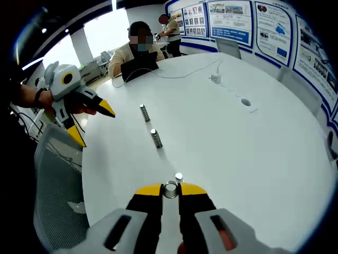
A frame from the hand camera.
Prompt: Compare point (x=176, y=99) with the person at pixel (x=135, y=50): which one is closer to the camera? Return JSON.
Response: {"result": "point (x=176, y=99)"}

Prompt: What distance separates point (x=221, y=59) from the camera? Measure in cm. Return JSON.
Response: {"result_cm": 67}

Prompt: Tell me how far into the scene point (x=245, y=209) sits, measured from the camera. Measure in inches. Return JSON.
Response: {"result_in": 6}

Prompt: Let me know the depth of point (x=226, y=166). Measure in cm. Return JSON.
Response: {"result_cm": 21}

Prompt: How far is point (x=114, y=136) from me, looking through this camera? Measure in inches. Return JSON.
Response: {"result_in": 12}

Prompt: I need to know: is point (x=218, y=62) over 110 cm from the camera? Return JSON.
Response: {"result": false}

